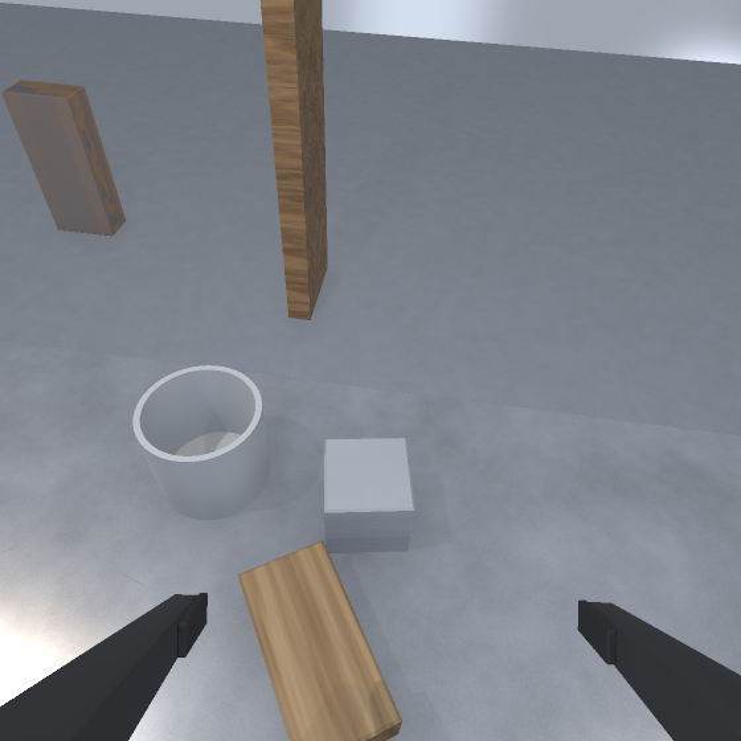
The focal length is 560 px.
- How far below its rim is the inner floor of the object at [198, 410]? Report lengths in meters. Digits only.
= 0.053
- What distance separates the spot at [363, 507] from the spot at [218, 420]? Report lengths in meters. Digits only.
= 0.116
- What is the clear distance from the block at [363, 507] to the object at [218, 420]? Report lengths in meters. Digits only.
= 0.032
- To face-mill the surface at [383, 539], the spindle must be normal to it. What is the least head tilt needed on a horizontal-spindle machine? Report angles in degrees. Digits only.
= 0
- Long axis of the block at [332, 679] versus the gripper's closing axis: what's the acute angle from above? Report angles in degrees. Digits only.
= 64
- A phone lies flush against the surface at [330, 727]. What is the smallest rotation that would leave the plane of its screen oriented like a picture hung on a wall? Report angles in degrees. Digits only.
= 90
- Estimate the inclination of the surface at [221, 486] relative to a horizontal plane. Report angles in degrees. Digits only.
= 89
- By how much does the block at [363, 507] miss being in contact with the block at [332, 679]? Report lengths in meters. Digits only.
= 0.004
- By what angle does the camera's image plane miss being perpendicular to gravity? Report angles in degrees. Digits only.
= 44
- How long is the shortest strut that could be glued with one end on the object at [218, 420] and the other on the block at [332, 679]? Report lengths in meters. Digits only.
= 0.044
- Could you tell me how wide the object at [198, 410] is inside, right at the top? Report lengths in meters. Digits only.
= 0.056
